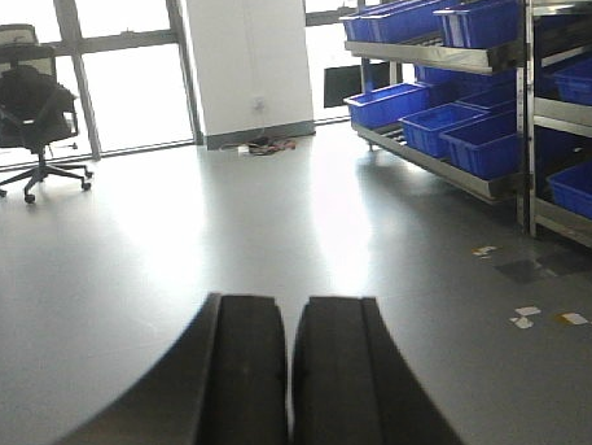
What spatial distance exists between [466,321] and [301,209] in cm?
142.3

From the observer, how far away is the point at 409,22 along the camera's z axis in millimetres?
3486

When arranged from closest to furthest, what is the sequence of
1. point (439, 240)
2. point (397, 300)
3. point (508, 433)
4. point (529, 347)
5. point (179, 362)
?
1. point (179, 362)
2. point (508, 433)
3. point (529, 347)
4. point (397, 300)
5. point (439, 240)

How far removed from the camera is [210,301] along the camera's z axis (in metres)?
0.108

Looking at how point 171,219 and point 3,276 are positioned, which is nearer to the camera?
point 3,276

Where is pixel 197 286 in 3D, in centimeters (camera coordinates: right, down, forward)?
(-38.8, 25.1, 252.7)

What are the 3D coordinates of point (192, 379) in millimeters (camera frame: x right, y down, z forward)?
(-14, 21, 84)

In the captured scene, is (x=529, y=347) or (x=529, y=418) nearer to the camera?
(x=529, y=418)

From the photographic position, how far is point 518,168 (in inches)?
106.69

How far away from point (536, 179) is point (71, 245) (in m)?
2.154

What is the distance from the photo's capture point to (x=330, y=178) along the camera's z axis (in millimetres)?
3854

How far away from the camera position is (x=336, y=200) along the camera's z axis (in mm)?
3410

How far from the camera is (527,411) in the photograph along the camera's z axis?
160.4 cm

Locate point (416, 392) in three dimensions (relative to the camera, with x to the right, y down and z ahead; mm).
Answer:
(16, 23, 88)

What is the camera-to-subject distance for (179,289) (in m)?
2.502

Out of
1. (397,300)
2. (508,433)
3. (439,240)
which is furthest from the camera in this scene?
(439,240)

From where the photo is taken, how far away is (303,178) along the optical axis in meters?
3.924

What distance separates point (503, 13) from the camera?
2.548 m

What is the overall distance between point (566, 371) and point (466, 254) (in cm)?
83.7

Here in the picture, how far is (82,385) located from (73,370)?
0.118m

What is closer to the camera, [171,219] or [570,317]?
[570,317]

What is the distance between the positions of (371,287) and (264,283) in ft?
1.349

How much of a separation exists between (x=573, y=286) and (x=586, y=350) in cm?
41.7
